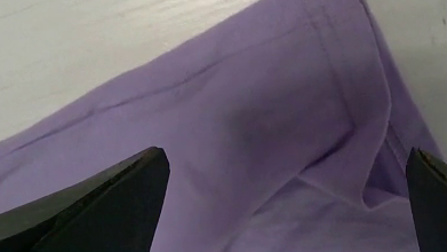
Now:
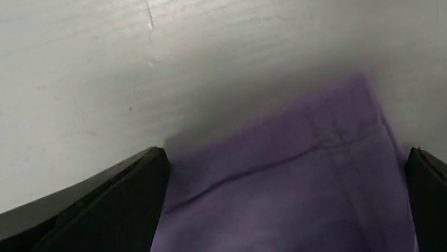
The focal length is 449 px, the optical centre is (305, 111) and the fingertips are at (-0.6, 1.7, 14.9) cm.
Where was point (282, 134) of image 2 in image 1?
[278, 13]
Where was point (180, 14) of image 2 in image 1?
out of view
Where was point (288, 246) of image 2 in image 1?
[283, 117]
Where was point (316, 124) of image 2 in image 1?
[306, 4]
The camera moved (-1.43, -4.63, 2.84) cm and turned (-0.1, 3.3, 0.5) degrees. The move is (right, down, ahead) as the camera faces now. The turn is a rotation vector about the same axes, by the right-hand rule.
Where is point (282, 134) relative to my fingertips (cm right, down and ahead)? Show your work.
Same point in image 1: (278, 13)
Lens distortion: small
With the camera's turn undone = (278, 13) rotated by (0.1, -3.3, -0.5) degrees = (251, 12)
Disparity in y = 12 − 134 = -122 px
Pixels from centre = 12 − 111 = -99 px
Depth = (focal length × move down − pixels from centre × move ahead) / disparity = (449 × (-4.63) − (-99) × 2.84) / (-122) = (-2078.87 − (-281.16)) / (-122) = -1797.71 / (-122) = 14.7 cm
Right of the camera = (x − centre x) × depth / focal length = (282 − 305) × 14.7 / 449 = -0.8 cm
Down from the camera = (y − centre y) × depth / focal length = (134 − 111) × 14.7 / 449 = 0.8 cm
Offset = (right, down, depth) − fingertips = (-0.8, 0.8, 14.7) − (-0.6, 1.7, 14.9) = (-0.2, -0.9, -0.2) cm
Between the fingers? maybe
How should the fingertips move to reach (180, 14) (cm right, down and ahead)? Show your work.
Same point in image 1: out of view, so can't triangulate
Depth by eye ≈ 13.6 cm
Right of the camera = (x − centre x) × depth / focal length = (180 − 305) × 13.6 / 449 = -3.8 cm
Down from the camera = (y − centre y) × depth / focal length = (14 − 111) × 13.6 / 449 = -2.9 cm
Offset = (right, down, depth) − fingertips = (-3.8, -2.9, 13.6) − (-0.6, 1.7, 14.9) = (-3.2, -4.6, -1.3) cm
Between the fingers? no
